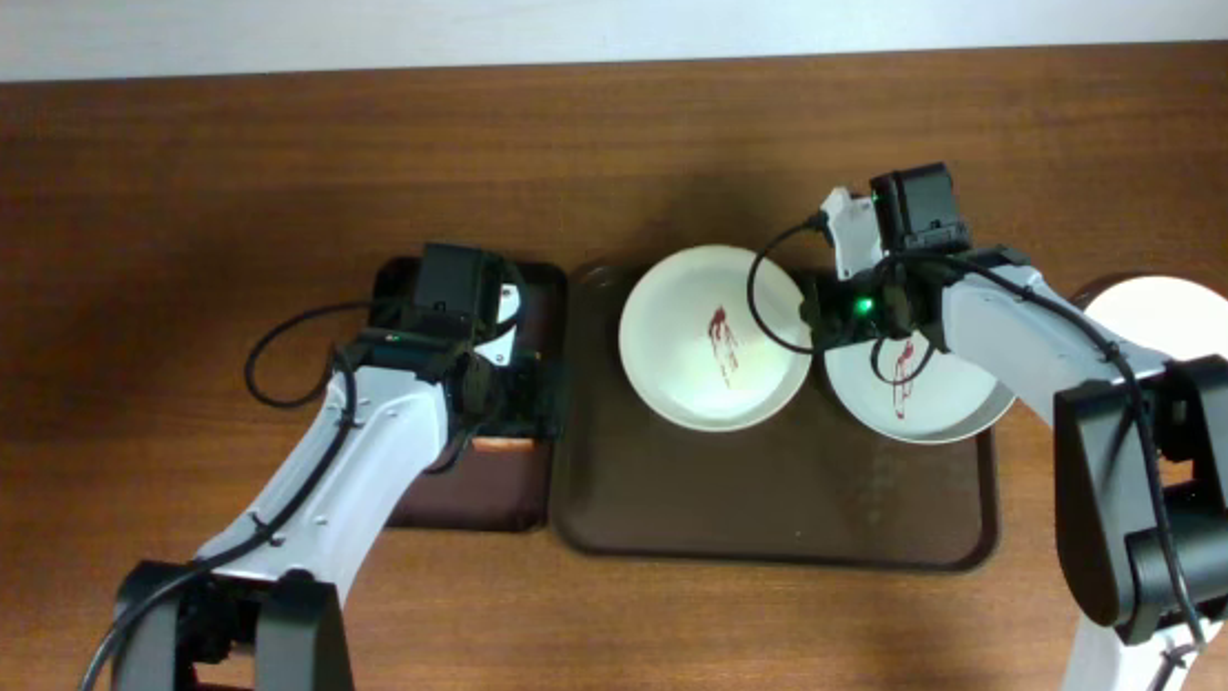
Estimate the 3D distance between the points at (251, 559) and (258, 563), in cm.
0.5
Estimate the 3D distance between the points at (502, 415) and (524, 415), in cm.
1.8
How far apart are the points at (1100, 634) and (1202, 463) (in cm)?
10.8
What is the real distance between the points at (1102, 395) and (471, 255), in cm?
41.0
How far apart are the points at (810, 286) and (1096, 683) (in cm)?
38.9
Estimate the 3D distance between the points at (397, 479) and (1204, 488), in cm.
43.5
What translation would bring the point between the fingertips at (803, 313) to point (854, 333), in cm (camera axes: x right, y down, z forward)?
3.3, 2.2, -9.4
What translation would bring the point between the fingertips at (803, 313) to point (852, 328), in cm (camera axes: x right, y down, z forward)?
3.1, 1.8, -9.6
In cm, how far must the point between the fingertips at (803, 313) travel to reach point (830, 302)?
10.6
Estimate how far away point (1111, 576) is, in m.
0.503
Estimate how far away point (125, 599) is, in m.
0.439
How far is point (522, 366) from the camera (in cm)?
80.6
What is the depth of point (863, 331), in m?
0.859
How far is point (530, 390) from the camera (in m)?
0.804
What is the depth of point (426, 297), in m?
0.687
